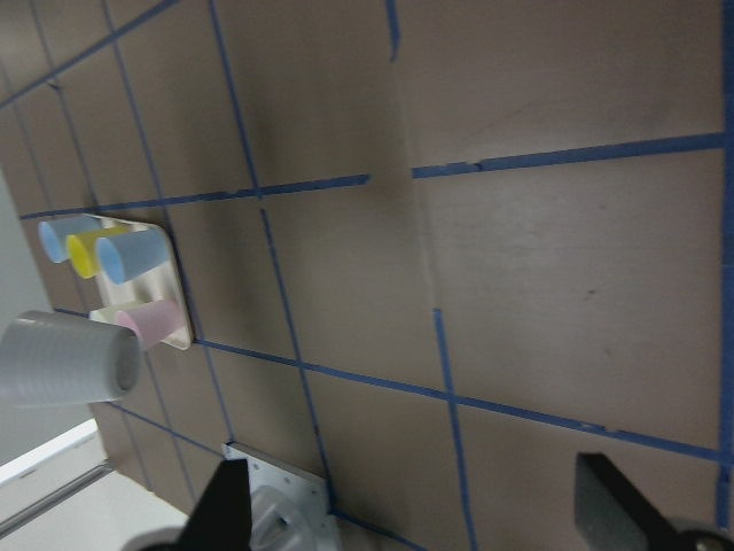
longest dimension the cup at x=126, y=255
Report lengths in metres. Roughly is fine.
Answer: About 0.11 m.
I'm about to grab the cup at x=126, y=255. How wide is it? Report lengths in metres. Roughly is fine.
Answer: About 0.07 m.
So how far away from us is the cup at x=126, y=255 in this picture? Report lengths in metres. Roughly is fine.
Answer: It's roughly 0.78 m from the lens.
